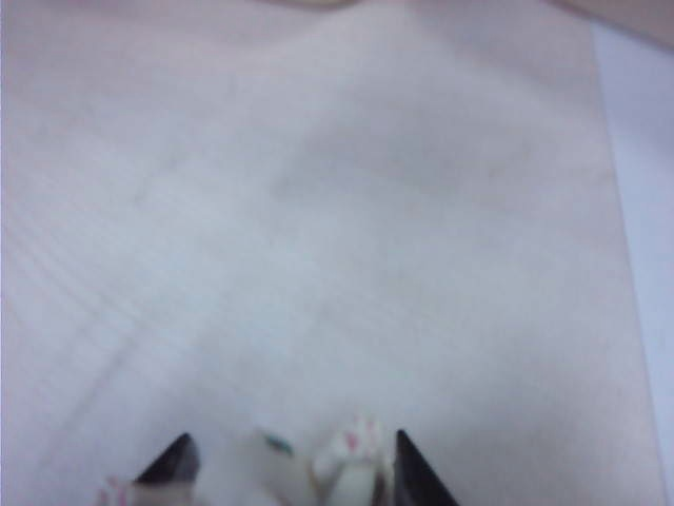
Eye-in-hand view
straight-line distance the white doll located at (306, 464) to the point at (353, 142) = 10 centimetres
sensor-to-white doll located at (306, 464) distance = 12 centimetres
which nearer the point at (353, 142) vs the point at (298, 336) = The point at (298, 336)
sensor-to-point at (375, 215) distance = 15 centimetres
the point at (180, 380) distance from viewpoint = 14 centimetres
